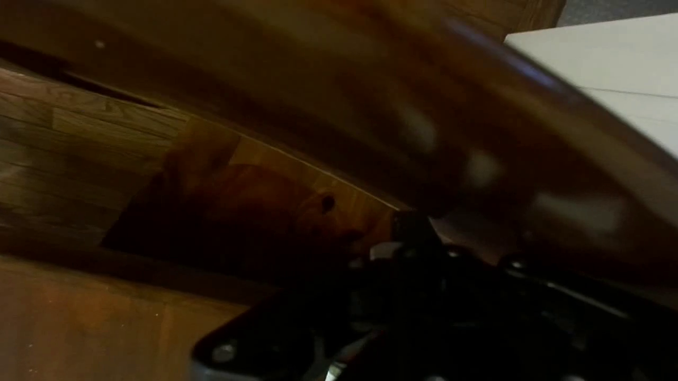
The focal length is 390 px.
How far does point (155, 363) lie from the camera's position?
28.5cm

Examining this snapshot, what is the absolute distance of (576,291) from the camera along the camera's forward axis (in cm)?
10.6

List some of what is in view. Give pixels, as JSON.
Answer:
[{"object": "top rail", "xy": [345, 79]}]

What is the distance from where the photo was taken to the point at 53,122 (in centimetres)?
96.1

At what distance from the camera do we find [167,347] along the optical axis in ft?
0.923

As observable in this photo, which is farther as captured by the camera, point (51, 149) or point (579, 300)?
point (51, 149)

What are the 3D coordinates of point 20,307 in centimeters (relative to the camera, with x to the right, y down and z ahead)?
(-21.5, 7.7, 26.2)

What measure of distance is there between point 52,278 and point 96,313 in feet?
0.119

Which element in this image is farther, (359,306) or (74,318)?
(74,318)

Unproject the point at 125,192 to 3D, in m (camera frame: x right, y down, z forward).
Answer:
(-0.572, -0.001, 1.030)

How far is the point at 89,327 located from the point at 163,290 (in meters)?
0.058

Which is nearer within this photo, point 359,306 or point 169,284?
point 359,306

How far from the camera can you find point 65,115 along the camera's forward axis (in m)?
0.958

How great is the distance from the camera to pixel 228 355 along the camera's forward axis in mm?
84

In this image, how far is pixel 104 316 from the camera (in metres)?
0.269

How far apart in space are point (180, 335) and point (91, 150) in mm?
906

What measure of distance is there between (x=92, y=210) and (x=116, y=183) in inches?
4.21

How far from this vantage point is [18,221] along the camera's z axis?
104.0 cm
